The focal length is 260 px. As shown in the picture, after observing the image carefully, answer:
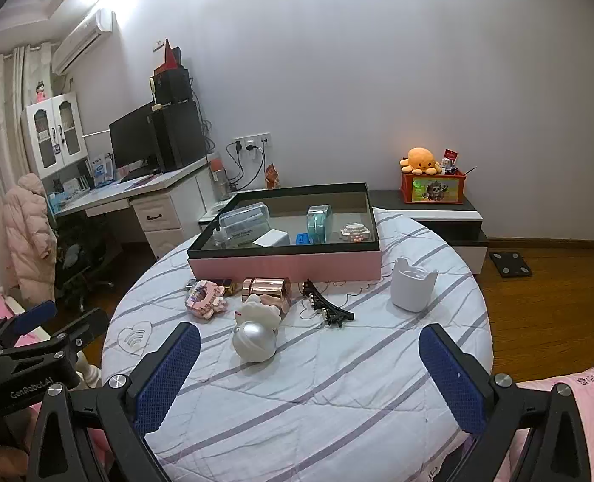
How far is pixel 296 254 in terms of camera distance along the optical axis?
341mm

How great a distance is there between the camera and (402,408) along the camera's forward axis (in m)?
0.179

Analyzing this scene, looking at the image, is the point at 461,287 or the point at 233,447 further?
the point at 461,287

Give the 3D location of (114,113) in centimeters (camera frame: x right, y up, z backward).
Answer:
(-146.4, 103.5, -154.0)

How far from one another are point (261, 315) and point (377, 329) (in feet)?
0.416

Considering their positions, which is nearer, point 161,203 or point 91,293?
point 161,203

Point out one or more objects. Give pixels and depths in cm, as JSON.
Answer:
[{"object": "pink-walled tray", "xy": [283, 262], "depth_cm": 35.1}, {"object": "rose-gold case", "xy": [267, 289], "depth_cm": 30.3}, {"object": "black hair clip", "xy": [327, 306], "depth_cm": 29.8}, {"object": "white cup", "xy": [412, 290], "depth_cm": 26.8}, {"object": "round table", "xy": [355, 406], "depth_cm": 19.2}]

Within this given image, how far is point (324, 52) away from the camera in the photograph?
1135mm

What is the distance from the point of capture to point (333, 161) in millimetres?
1443

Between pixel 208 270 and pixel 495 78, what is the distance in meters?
1.669

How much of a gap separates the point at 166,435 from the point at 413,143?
1.532m

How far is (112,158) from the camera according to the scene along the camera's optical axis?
5.664 ft

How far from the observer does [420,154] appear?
1129 mm

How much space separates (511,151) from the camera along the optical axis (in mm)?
1113

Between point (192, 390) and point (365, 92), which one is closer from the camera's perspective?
point (192, 390)

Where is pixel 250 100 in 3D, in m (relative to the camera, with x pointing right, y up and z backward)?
(-0.273, 0.819, -1.354)

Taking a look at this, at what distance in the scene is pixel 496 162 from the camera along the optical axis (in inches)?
46.49

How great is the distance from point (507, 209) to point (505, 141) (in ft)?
1.485
